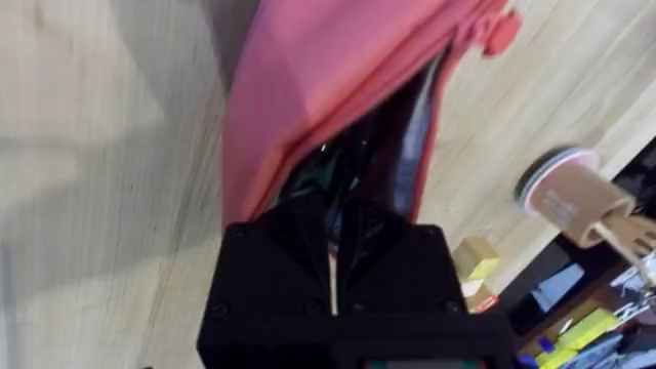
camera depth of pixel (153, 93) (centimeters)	19.2
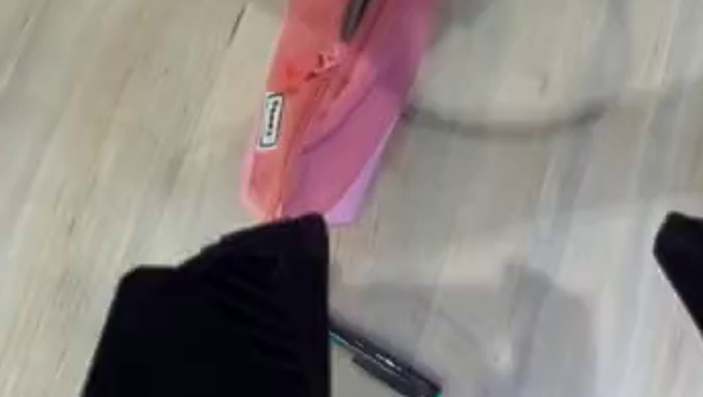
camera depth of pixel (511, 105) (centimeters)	49.2
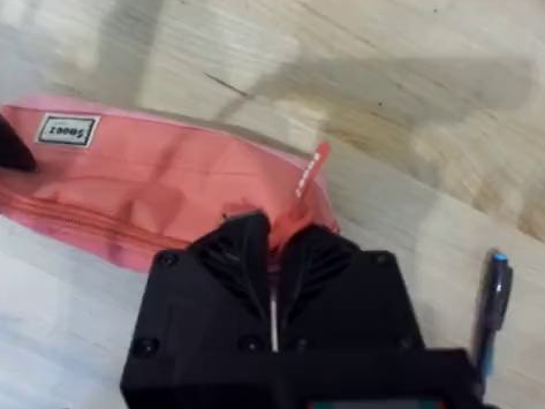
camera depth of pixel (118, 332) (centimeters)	32.2
